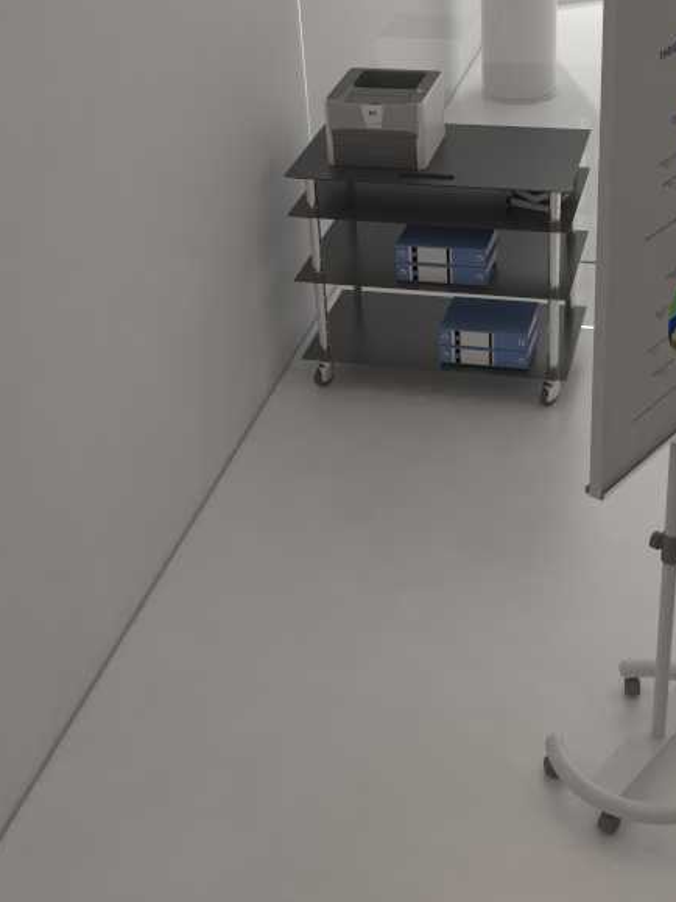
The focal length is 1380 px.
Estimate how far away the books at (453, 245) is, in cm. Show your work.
Endpoints: (396, 243), (495, 249)
Physical size ≈ 35.3 cm
Apparent size = sqrt((495 - 396)^2 + (249 - 243)^2) = 99 px
Distance = focal length * physical size / apparent size = 1380 * 35.3 / 99 = 492.1 cm
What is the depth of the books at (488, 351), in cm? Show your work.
Endpoints: (440, 349), (535, 349)
Physical size ≈ 34.8 cm
Apparent size = 535 - 440 = 95 px
Distance = focal length * physical size / apparent size = 1380 * 34.8 / 95 = 505.5 cm
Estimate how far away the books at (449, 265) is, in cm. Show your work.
Endpoints: (397, 261), (497, 261)
Physical size ≈ 35.9 cm
Apparent size = 497 - 397 = 100 px
Distance = focal length * physical size / apparent size = 1380 * 35.9 / 100 = 495.4 cm
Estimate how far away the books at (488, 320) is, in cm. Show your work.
Endpoints: (440, 321), (536, 326)
Physical size ≈ 35.0 cm
Apparent size = sqrt((536 - 440)^2 + (326 - 321)^2) = 96 px
Distance = focal length * physical size / apparent size = 1380 * 35.0 / 96 = 503.1 cm
